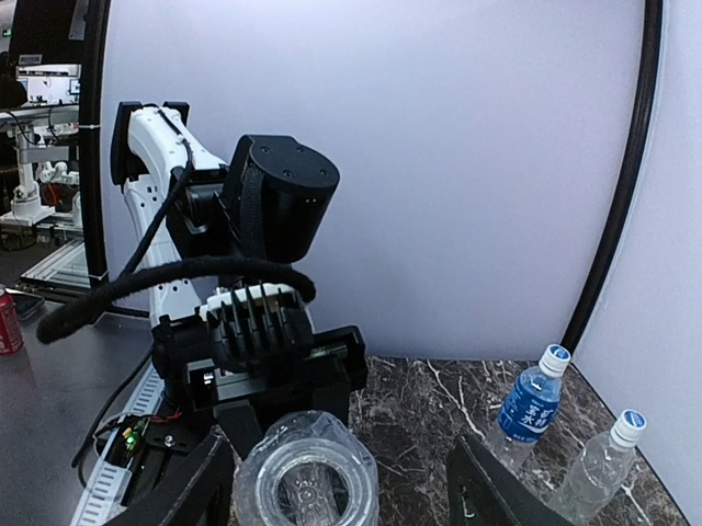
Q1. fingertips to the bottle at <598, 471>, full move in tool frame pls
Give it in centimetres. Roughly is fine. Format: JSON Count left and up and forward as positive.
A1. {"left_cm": -25, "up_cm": -21, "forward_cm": 9}

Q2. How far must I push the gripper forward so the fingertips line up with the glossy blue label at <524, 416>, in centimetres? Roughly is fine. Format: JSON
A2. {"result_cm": 19}

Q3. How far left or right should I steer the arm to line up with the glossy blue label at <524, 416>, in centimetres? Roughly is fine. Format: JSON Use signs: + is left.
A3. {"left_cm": -21}

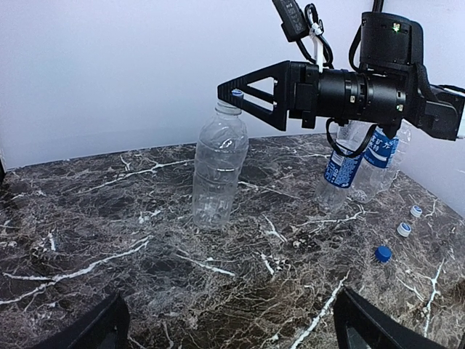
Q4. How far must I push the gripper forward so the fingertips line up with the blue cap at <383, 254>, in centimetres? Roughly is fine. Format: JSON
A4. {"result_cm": 21}

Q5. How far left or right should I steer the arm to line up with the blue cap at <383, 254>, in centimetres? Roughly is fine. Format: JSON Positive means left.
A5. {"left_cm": -27}

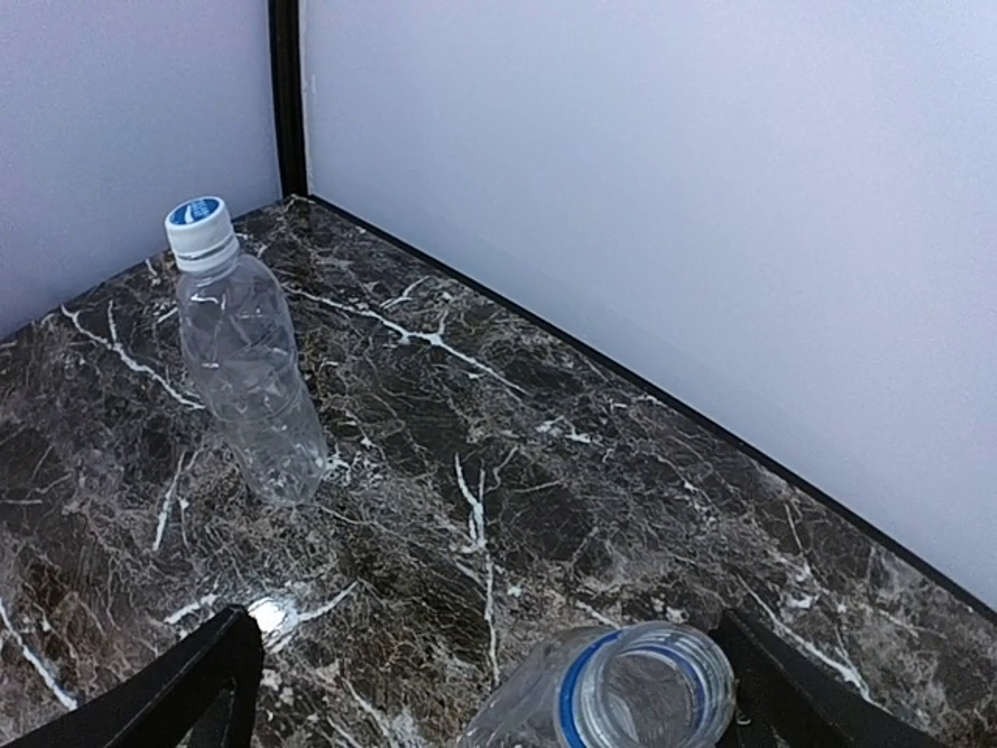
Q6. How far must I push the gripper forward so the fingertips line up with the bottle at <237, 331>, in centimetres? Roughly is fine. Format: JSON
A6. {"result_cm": 16}

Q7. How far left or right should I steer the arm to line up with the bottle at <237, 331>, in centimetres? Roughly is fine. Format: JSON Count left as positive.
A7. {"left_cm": 12}

